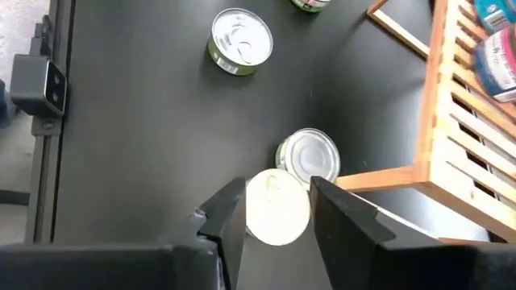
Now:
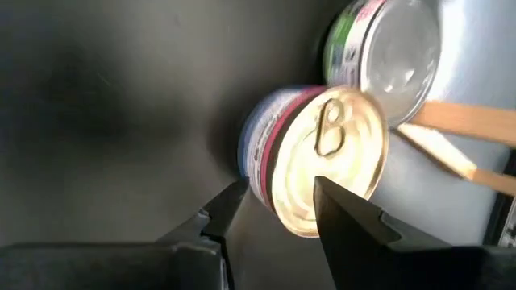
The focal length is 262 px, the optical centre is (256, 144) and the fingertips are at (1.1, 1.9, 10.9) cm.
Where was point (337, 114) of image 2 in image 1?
[273, 180]
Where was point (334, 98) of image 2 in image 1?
[270, 173]
